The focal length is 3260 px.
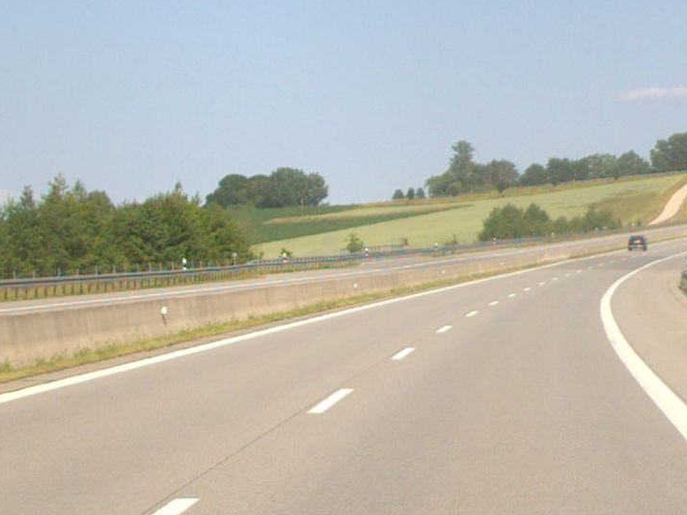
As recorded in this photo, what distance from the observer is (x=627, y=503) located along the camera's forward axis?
67.5ft

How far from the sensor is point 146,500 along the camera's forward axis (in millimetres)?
20641

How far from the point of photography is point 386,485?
2195 cm

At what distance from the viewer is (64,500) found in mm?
20526

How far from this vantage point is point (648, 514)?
19.6m

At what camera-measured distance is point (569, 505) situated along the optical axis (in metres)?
20.1

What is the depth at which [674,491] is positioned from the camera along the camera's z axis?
2139cm

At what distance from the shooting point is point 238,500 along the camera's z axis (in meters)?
20.7
